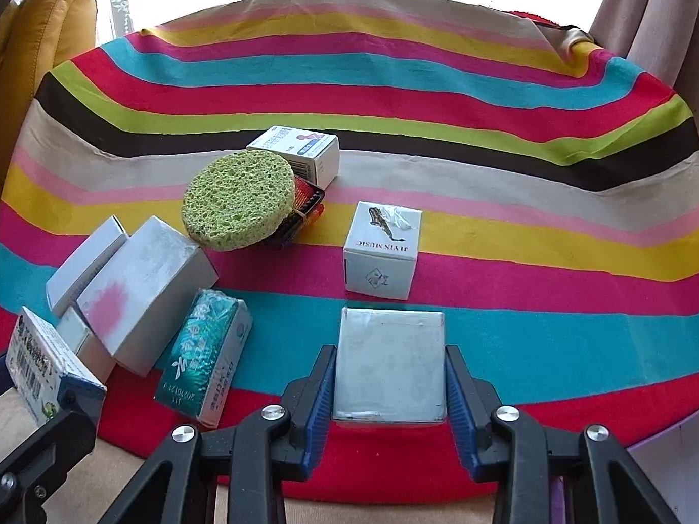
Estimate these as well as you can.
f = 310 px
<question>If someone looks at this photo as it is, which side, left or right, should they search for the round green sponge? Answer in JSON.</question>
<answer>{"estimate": "left"}</answer>
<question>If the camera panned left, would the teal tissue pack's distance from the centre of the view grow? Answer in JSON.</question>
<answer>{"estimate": "no"}</answer>
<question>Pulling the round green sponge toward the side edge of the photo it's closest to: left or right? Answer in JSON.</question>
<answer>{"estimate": "left"}</answer>
